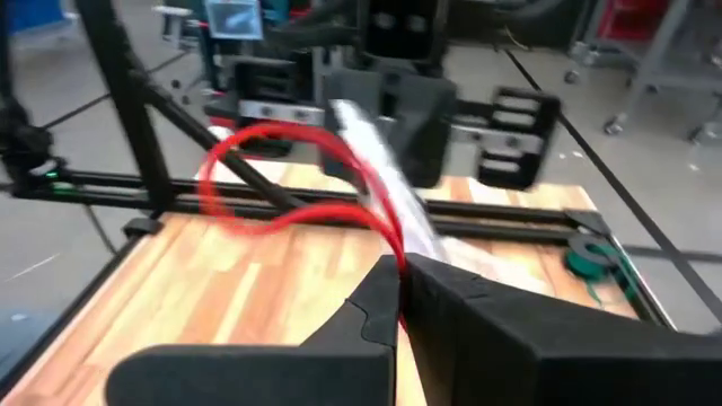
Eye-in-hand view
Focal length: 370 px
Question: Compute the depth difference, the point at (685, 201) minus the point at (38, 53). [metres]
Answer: -1.50 meters

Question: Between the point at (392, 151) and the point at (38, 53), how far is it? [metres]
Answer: 4.85 meters

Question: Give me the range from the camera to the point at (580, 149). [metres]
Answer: 2.49 meters

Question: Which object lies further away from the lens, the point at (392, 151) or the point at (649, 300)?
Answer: The point at (649, 300)

